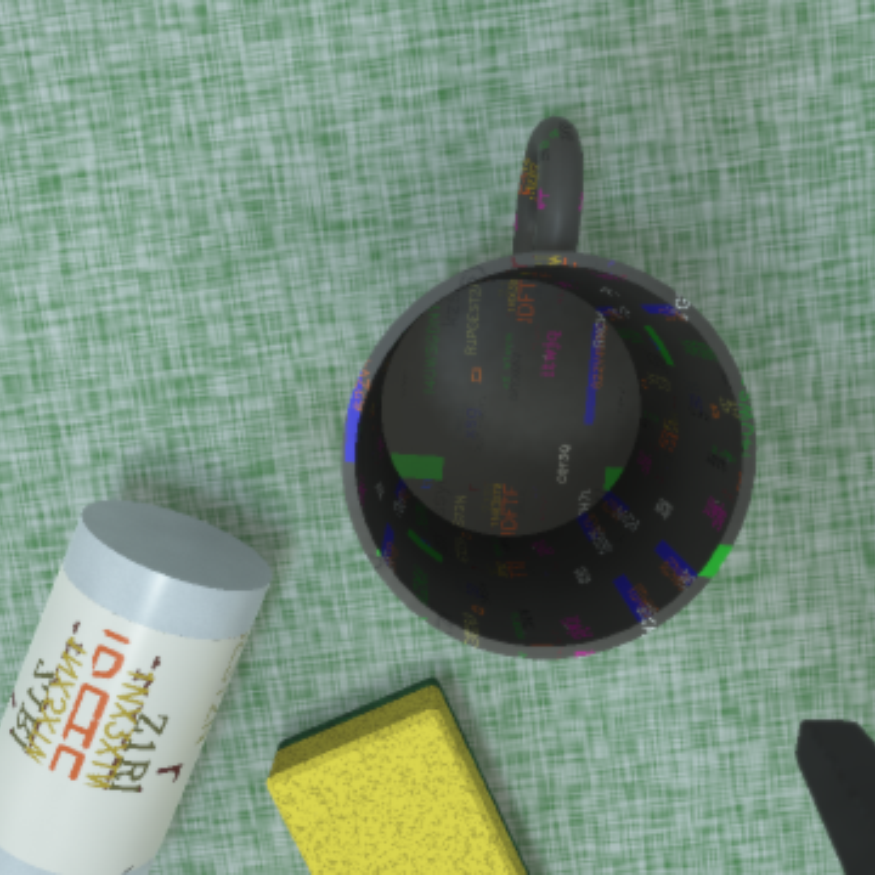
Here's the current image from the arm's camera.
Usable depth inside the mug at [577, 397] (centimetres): 9.3
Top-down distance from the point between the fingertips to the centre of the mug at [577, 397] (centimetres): 4.0
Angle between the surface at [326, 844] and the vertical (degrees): 90
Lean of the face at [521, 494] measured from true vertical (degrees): 90
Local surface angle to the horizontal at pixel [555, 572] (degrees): 89
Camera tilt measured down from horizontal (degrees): 82
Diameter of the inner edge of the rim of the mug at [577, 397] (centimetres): 8.4
